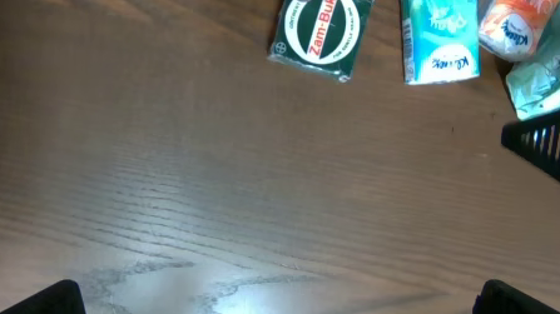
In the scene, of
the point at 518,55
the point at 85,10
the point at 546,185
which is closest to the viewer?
the point at 85,10

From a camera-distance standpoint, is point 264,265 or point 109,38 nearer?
point 109,38

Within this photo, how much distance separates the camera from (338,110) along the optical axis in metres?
0.330

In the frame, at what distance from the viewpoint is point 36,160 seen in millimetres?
304

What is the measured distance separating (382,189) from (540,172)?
0.147 meters

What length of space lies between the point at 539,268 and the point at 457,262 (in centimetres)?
8.2

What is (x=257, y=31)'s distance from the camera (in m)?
0.314

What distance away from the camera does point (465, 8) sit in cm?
30.1

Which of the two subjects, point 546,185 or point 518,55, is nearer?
point 518,55

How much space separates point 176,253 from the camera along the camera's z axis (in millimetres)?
327

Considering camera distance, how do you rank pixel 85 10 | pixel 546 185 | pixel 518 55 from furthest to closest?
pixel 546 185 > pixel 518 55 > pixel 85 10

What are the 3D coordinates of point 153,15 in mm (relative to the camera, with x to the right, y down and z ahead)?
(-95, -106, 302)

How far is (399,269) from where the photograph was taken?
0.355 metres

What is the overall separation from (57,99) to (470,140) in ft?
1.095

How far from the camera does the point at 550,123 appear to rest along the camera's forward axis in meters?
0.240

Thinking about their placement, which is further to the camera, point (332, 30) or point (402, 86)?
point (402, 86)

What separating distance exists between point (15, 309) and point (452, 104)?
1.107 feet

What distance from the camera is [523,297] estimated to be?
0.265 feet

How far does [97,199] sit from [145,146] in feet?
0.184

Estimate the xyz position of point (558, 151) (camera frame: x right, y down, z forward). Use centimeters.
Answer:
(16.7, -0.3, 24.5)

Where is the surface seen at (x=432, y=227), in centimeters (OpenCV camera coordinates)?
(13.3, 6.1, 35.4)

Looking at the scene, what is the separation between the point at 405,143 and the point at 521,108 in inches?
3.82

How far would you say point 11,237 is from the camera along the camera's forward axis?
30.9 centimetres
